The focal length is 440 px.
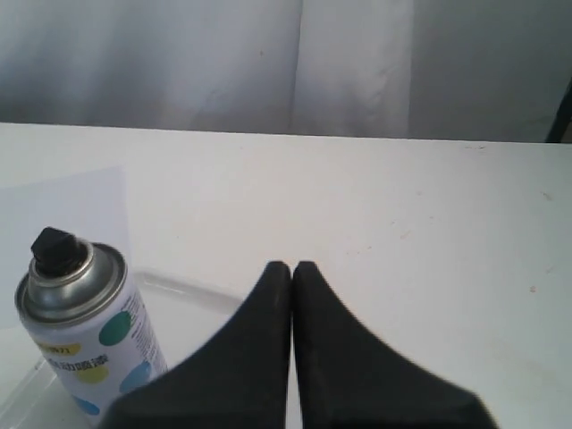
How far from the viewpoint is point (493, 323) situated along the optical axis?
0.381 m

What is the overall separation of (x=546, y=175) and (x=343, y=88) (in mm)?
298

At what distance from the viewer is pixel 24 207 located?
1.620 feet

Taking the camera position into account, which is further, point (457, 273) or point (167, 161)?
point (167, 161)

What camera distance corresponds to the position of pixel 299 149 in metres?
0.591

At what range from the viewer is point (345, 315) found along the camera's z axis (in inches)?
3.41

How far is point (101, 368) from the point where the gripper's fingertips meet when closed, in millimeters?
179

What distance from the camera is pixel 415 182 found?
21.14 inches

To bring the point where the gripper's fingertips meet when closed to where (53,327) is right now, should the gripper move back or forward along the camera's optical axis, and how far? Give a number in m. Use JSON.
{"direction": "forward", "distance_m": 0.106}

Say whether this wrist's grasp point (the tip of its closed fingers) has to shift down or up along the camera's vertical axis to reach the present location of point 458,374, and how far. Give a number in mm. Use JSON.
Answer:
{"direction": "down", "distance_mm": 105}

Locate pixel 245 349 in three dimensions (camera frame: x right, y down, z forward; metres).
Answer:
(-0.007, 0.025, 0.073)

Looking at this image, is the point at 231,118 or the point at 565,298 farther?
the point at 231,118

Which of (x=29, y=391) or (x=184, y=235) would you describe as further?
(x=184, y=235)

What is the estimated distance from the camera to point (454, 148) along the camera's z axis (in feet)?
1.955

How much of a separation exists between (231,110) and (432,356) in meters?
0.498

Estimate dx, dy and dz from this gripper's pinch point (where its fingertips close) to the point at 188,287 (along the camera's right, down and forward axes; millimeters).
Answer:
(-90, 50, 282)

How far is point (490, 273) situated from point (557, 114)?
17.93 inches

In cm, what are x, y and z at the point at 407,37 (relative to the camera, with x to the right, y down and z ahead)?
(18.2, -23.3, 65.5)

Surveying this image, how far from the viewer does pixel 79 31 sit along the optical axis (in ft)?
2.218

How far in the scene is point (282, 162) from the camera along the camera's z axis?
568mm

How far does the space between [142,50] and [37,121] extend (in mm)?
239

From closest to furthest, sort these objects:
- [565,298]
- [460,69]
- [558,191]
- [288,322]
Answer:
[288,322] < [565,298] < [558,191] < [460,69]

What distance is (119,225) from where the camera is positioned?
0.471 meters

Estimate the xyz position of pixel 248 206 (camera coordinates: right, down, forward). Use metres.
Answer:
(-0.042, 0.012, 0.498)

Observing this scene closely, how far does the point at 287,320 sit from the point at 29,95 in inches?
31.15

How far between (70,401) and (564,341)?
1.286ft

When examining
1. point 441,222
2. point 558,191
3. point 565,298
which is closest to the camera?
point 565,298
